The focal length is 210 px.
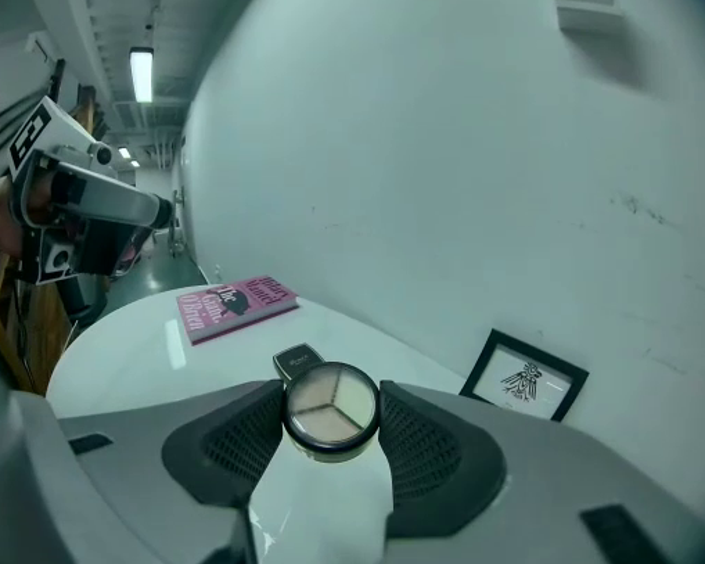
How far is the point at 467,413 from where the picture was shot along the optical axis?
0.070 meters

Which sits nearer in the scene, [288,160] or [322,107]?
[322,107]

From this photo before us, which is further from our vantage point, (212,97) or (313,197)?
(212,97)

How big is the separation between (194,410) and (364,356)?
315 millimetres

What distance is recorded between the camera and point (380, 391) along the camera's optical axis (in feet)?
0.332

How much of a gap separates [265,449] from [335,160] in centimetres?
49.1

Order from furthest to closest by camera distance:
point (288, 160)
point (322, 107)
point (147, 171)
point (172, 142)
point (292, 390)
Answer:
point (147, 171), point (172, 142), point (288, 160), point (322, 107), point (292, 390)

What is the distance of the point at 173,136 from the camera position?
8.355ft

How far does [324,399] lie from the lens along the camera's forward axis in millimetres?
97

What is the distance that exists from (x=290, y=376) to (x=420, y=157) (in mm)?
387

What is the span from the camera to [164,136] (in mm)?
2474

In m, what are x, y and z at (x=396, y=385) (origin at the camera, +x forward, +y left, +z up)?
(0.098, -0.023, -0.051)

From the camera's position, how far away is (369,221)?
40.2 cm

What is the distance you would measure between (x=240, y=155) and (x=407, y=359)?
1014mm

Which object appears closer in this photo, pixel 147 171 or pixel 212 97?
pixel 212 97

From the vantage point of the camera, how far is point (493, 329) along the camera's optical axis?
0.271 meters

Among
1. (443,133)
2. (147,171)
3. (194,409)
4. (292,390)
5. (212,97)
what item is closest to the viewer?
(194,409)

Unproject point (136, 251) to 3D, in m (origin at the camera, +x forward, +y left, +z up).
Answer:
(0.135, 0.200, 0.029)

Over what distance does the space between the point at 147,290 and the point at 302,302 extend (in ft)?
9.292

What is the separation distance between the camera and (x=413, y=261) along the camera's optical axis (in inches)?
14.08

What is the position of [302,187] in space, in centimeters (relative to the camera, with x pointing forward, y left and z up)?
(52.0, 13.0, 25.3)

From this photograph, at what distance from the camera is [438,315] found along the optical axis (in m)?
0.343

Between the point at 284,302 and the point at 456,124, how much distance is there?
45.5cm
